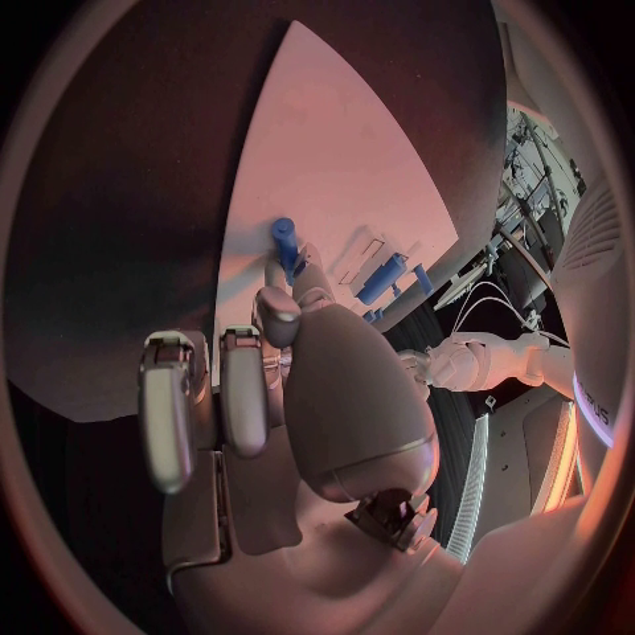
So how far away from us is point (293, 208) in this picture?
Close to 3.9in.
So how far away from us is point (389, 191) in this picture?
Close to 4.7in.
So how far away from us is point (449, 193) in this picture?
Close to 5.9in.
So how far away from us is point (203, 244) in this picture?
Close to 3.6in.
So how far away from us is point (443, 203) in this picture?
Close to 6.3in.
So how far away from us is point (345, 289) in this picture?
Close to 8.7in.
